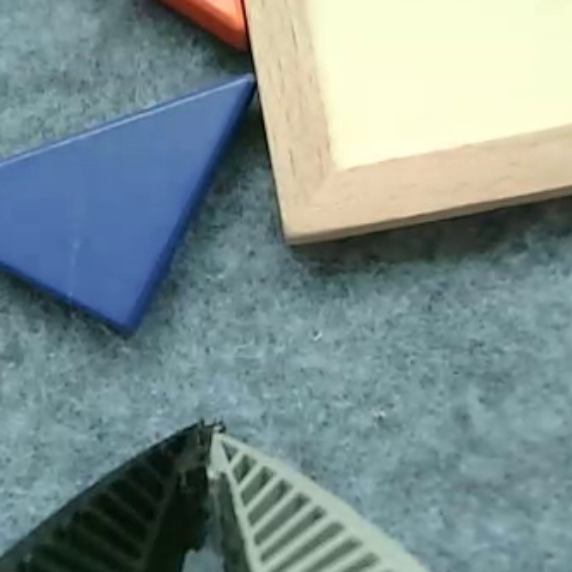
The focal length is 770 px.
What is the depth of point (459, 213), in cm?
12.5
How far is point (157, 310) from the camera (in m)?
0.14
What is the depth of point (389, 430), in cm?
13.1
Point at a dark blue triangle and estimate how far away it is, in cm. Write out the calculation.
Pixel: (85, 213)
Endpoints: (70, 138), (135, 326)
Span in pixels = sqrt((135 - 70)^2 + (326 - 138)^2) = 199 px
Actual span ≈ 3.3 cm
Depth = focal length * actual span / span in pixels = 770 * 3.3 / 199 = 12.8 cm
